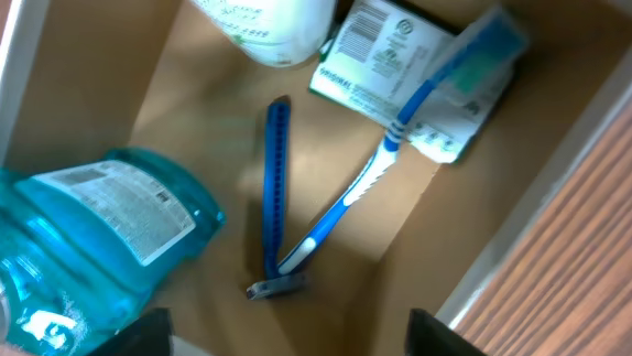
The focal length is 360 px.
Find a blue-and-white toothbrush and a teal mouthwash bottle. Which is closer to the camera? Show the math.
Blue-and-white toothbrush: pixel (490, 44), depth ≈ 14.7 cm
Teal mouthwash bottle: pixel (64, 241), depth ≈ 11.5 cm
Compare the depths: 11.5 < 14.7
Answer: teal mouthwash bottle
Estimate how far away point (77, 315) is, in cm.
10.9
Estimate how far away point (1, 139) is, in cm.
13.5
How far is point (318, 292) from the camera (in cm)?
23.6
